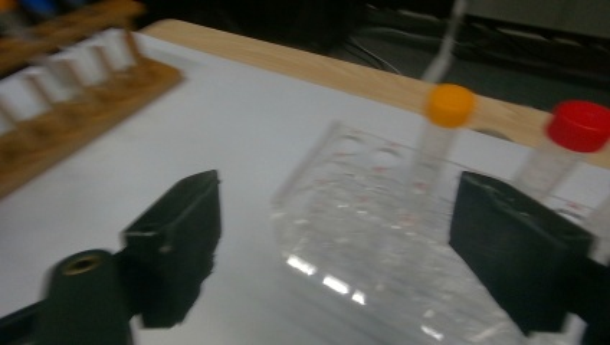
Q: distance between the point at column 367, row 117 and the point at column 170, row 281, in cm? 28.7
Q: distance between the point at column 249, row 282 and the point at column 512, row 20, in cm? 162.6
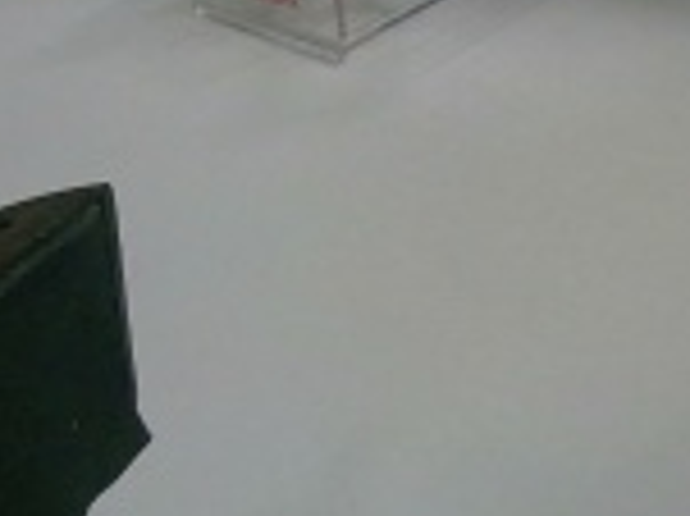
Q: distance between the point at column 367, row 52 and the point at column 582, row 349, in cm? 17.4
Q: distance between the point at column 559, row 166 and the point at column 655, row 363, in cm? 8.9
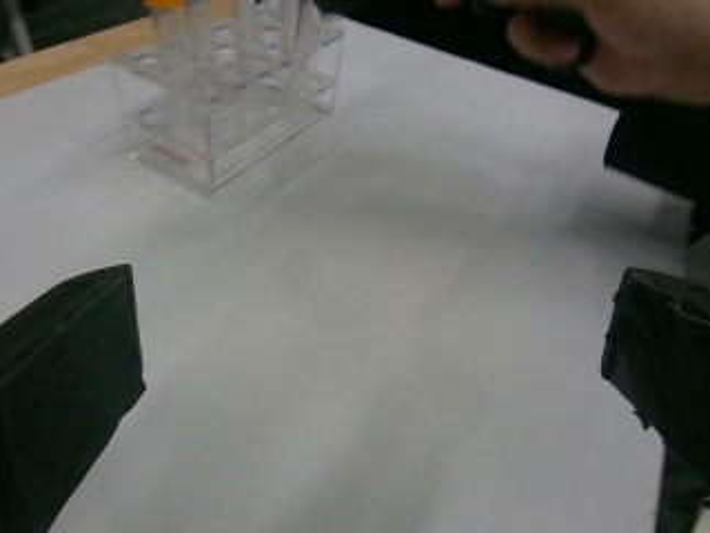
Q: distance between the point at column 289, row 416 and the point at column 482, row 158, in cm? 27.6
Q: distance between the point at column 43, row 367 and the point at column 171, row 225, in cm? 25.1
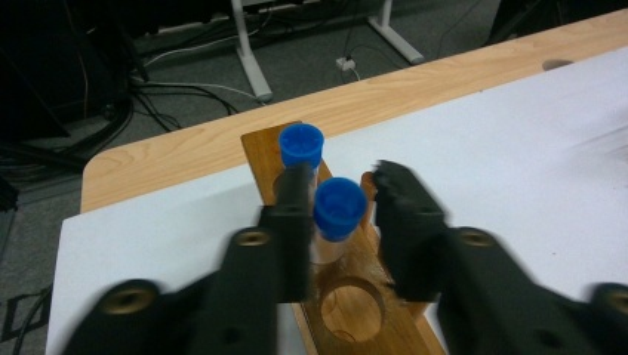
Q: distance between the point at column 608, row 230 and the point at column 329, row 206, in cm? 24.5
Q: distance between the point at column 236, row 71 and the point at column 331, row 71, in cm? 45.1
